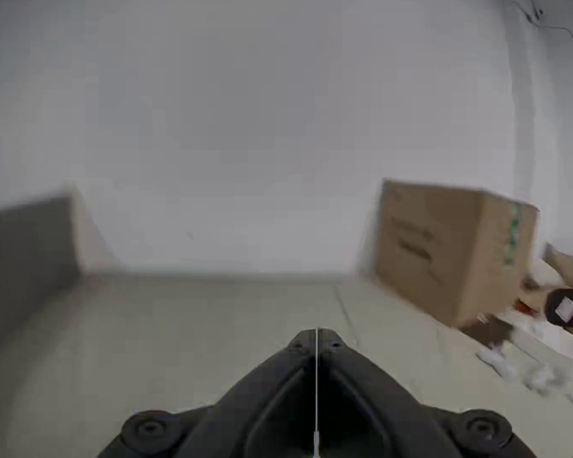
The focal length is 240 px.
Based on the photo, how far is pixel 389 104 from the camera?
1.082 metres

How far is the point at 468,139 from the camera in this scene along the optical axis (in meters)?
1.230

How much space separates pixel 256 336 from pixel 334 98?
3.444ft

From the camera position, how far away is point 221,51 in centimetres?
87.5

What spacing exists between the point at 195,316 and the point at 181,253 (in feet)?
1.308

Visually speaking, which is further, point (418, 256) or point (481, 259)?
point (418, 256)

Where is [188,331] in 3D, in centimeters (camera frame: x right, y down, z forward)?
(-29.6, 29.9, 63.8)

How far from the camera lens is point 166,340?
586mm

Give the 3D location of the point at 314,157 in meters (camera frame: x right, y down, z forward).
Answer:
(0.124, -0.330, 1.077)

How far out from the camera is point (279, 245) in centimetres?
112.8

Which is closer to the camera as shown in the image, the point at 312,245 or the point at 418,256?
the point at 418,256

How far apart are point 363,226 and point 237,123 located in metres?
0.794

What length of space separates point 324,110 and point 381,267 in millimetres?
848

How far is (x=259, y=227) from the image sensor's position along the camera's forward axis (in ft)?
3.582

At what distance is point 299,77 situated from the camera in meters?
0.973

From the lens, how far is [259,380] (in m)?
0.072

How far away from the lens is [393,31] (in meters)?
0.975

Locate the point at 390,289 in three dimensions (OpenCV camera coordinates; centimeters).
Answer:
(48.5, 28.7, 103.7)

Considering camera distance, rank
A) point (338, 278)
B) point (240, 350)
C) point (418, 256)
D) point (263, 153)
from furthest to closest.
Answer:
point (338, 278) > point (263, 153) > point (418, 256) > point (240, 350)

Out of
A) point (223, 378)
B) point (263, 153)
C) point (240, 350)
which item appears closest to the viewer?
point (223, 378)

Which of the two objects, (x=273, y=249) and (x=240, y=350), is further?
(x=273, y=249)

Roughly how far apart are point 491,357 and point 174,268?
1.268m

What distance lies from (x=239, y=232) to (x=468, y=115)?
162.9cm
